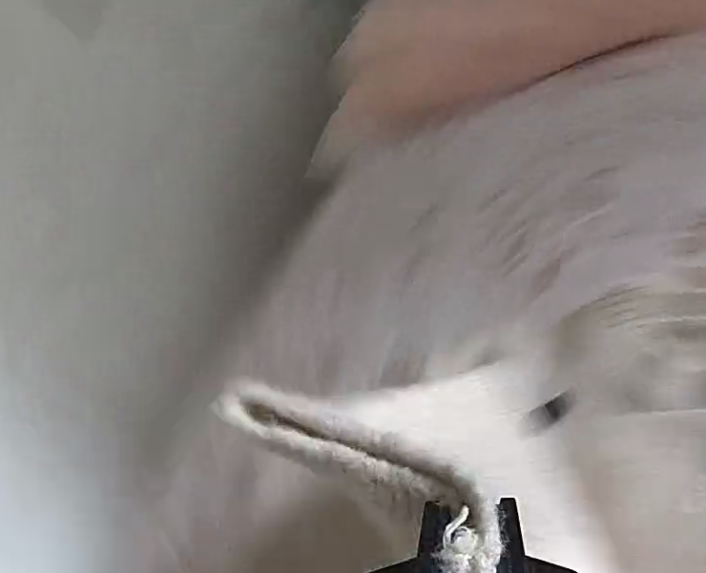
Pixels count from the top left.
The z-distance from the camera to the point at (41, 63) is 1.08 metres.
In this image, the depth of the point at (122, 82) is roughly 1.20 metres.
The distance of the point at (144, 427) from the point at (372, 6) is about 0.85 metres.
